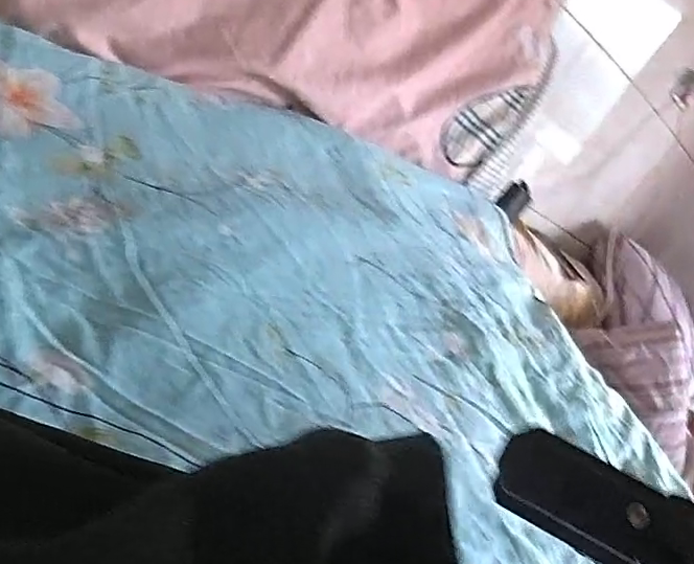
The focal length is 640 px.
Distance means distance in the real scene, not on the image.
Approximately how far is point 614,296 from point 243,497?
5.072 ft

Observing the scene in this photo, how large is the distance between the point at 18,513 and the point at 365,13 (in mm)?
719

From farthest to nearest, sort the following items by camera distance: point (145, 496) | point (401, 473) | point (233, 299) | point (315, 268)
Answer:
point (315, 268)
point (233, 299)
point (401, 473)
point (145, 496)

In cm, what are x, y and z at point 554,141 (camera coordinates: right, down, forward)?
(46.8, -32.8, 138.2)

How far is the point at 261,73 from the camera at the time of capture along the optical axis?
2.289 ft

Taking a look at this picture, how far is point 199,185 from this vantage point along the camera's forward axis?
51.2 centimetres

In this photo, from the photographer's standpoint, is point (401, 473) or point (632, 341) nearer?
point (401, 473)

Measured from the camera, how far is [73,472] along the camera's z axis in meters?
0.183

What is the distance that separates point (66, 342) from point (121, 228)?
0.121m

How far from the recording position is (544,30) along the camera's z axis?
951mm

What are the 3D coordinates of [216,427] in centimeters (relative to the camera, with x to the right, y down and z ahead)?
(-6.6, 7.3, 31.7)

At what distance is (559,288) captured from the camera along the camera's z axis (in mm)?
1421

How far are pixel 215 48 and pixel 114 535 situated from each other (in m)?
0.605

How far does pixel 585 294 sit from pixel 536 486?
144.7 centimetres

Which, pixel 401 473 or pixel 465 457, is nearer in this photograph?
pixel 401 473

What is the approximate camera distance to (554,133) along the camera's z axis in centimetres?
135.9

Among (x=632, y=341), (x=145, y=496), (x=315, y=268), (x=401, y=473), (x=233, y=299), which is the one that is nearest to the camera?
(x=145, y=496)

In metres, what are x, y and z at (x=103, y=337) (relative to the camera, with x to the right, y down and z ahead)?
(-0.130, 0.027, 0.330)

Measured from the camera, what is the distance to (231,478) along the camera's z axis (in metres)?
0.187

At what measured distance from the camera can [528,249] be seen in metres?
1.344

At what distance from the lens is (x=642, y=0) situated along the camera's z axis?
1210 mm

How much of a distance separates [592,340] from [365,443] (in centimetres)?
131.8
